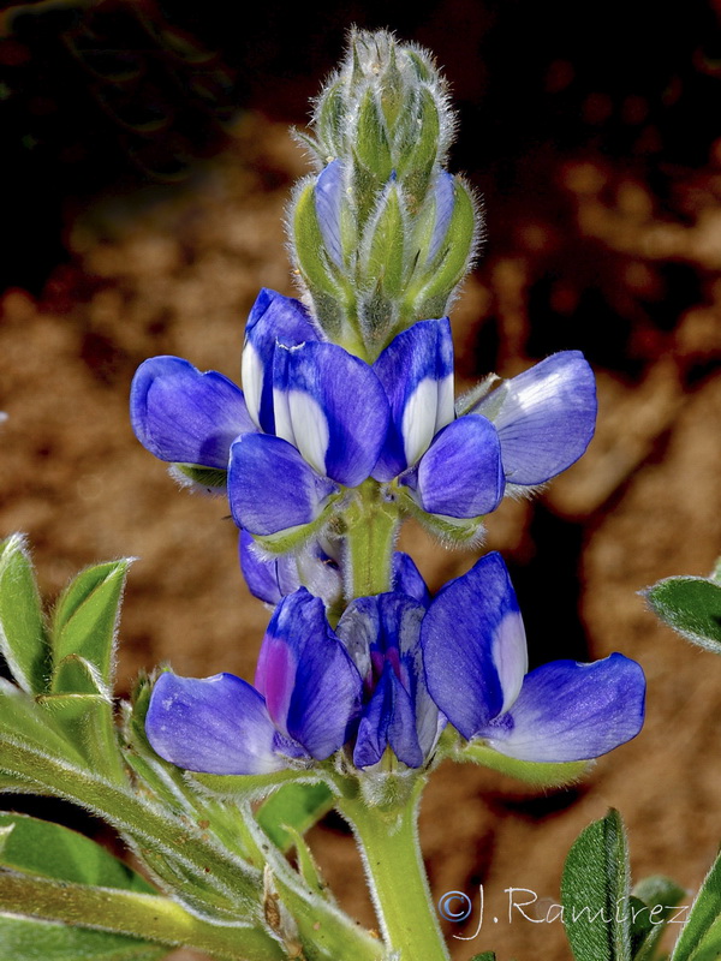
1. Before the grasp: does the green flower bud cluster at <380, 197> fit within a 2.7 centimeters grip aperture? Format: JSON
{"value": true}
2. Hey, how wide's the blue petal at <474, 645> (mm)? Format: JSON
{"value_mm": 8}
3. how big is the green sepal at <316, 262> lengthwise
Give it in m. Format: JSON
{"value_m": 0.013}
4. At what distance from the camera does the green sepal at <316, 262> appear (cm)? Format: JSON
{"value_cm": 13.6}
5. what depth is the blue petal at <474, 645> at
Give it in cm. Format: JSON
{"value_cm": 13.4}
